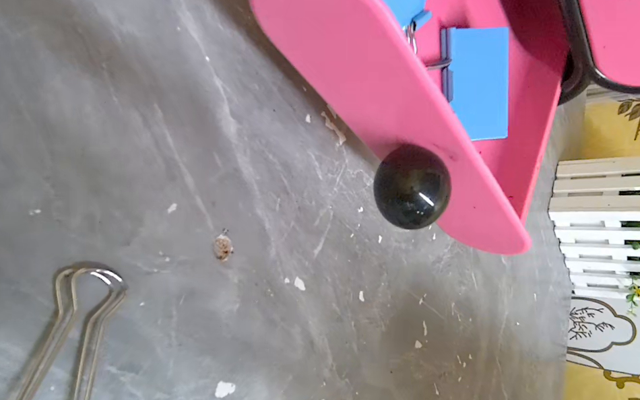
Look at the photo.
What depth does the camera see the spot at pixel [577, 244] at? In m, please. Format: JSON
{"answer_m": 0.605}
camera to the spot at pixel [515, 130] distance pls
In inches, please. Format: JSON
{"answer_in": 9.7}
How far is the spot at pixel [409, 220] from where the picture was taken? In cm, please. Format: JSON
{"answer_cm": 16.6}
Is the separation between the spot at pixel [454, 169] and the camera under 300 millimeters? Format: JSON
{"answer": true}
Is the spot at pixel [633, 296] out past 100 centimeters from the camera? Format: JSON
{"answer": false}
